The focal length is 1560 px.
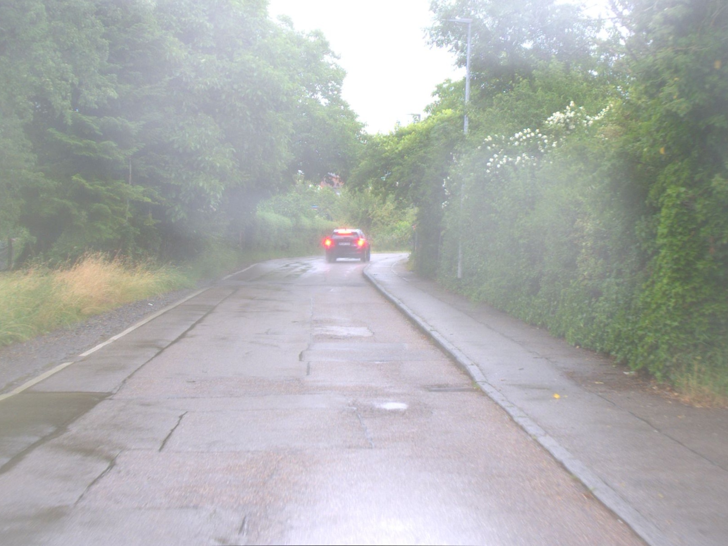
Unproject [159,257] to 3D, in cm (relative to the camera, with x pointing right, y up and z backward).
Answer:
(-528, 39, -4015)

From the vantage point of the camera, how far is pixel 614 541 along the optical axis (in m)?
7.92

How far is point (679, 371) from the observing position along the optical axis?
15260 mm

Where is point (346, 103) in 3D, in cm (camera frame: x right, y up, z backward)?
(-68, 653, -6063)

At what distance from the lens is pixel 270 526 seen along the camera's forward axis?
8389 millimetres

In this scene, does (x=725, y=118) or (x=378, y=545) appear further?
(x=725, y=118)

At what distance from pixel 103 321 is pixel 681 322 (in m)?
13.6

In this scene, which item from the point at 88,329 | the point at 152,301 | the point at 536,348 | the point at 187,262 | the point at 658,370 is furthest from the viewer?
the point at 187,262

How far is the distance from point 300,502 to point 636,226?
8924 mm

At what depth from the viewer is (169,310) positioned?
29.3 meters

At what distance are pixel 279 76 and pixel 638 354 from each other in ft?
82.3

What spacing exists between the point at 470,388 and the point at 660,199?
2.86 m

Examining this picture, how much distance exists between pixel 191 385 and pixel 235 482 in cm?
665

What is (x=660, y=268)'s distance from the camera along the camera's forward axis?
16.3m

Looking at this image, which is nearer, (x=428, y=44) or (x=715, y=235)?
(x=715, y=235)

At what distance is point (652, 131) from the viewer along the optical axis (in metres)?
17.5

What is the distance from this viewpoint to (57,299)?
2355 cm

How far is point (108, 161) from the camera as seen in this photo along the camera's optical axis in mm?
38630

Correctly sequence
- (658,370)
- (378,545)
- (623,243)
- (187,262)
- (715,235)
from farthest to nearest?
(187,262) → (623,243) → (658,370) → (715,235) → (378,545)

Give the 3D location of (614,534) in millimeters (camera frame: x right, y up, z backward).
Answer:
(1291, -1339, -8053)

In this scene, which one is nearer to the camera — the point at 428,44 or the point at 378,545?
the point at 378,545

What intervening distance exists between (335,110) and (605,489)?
166 feet

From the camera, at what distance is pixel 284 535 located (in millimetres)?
8009
